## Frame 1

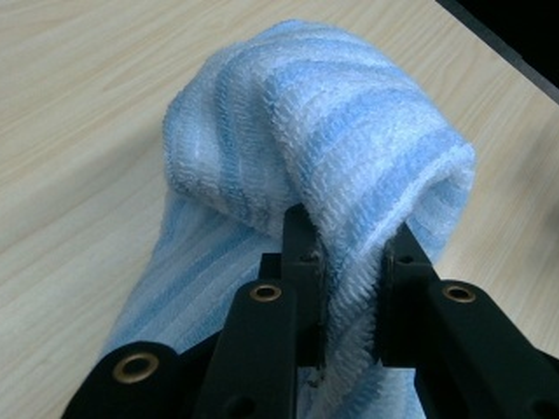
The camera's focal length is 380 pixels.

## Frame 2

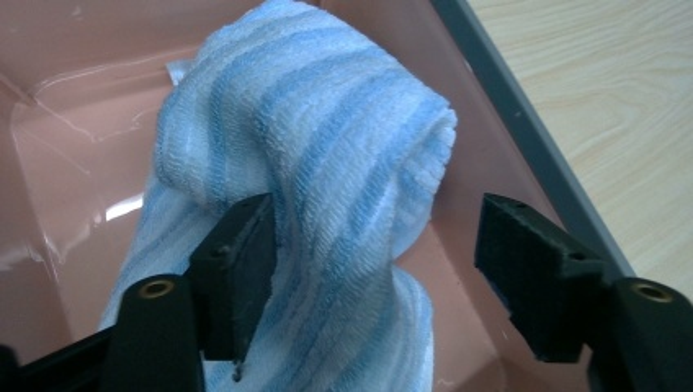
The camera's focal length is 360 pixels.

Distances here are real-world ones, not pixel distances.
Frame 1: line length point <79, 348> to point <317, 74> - 0.188 m
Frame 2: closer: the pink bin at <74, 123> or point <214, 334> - point <214, 334>
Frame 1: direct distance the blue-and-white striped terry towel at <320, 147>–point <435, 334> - 0.047 m
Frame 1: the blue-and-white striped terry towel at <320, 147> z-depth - 0.088 m
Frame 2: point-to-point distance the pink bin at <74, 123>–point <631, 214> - 0.343 m
